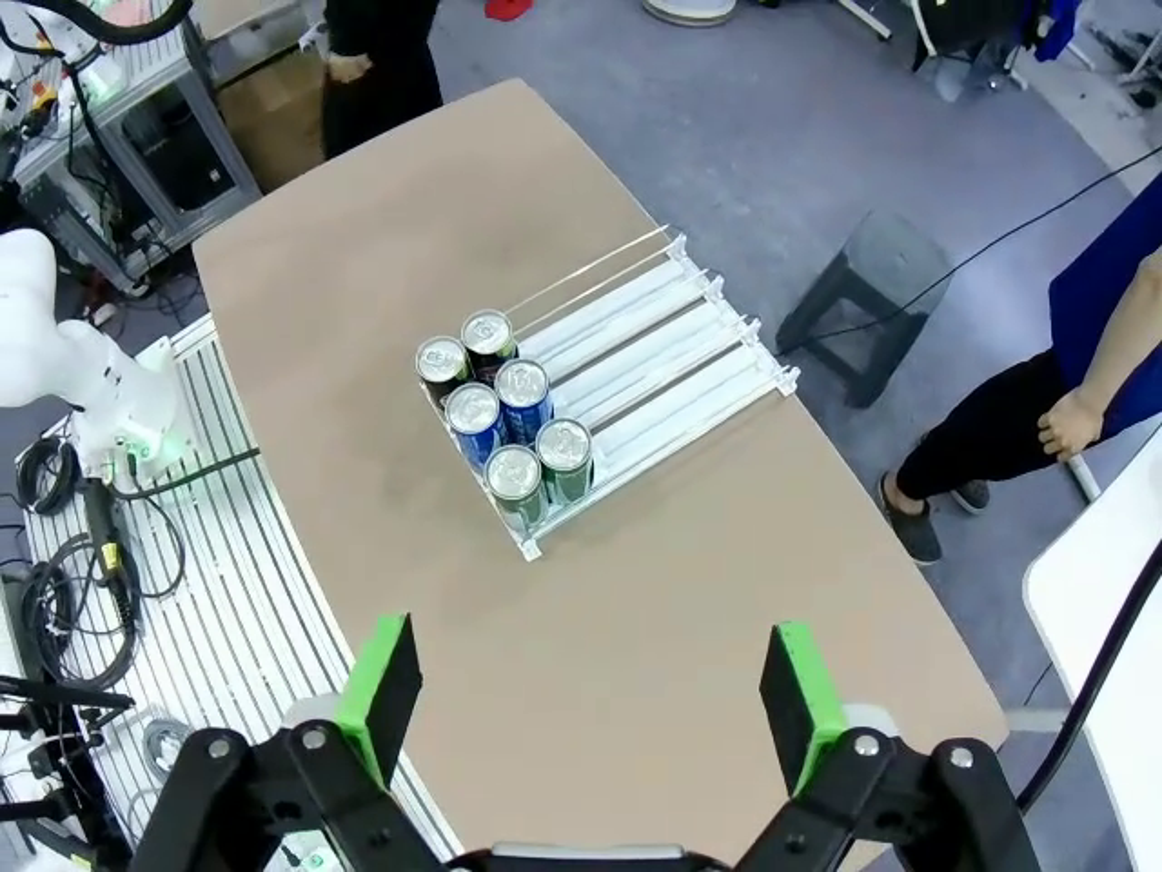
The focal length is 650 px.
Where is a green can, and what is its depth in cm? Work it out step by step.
Position in the image: (514, 480)
Endpoints: (492, 494), (543, 484)
Apparent size = √((543 - 492)² + (494 - 484)²) = 52 px
Real size ≈ 4.8 cm
Depth = focal length × real size / apparent size = 650 × 4.8 / 52 = 60.0 cm
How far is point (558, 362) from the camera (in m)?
0.775
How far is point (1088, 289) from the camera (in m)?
0.766
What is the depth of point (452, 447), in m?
0.749
